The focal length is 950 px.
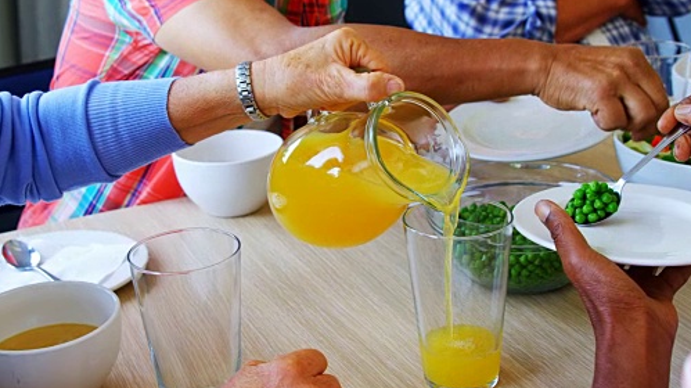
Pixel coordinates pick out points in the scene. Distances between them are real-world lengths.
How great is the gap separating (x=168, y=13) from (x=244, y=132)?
0.20m

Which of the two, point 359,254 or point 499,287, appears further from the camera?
point 359,254

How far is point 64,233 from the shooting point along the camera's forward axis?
123cm

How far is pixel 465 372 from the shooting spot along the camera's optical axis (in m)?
0.89

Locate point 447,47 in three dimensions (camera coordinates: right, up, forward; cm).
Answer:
(14, 20, 133)

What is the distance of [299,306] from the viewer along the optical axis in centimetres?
107

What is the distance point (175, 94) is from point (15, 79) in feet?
2.18

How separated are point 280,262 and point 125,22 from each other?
1.65 feet

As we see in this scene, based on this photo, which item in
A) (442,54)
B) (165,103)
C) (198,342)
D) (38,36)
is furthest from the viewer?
(38,36)

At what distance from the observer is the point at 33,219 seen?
1558 mm

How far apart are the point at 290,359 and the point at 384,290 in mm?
267

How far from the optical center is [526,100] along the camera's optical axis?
1519 mm

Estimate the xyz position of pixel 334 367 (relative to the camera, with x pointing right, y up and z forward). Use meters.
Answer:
(-0.01, -0.17, 0.95)

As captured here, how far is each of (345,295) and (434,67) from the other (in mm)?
396

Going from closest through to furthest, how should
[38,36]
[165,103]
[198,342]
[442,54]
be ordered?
1. [198,342]
2. [165,103]
3. [442,54]
4. [38,36]

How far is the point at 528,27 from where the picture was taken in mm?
2004

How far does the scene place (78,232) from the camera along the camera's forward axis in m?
1.23

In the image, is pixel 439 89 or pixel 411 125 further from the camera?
pixel 439 89

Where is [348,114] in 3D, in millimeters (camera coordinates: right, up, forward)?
(3, 77, 923)

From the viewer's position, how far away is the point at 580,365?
3.08 ft

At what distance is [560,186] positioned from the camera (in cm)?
115

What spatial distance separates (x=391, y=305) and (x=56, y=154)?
17.7 inches

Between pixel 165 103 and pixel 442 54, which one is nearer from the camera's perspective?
pixel 165 103
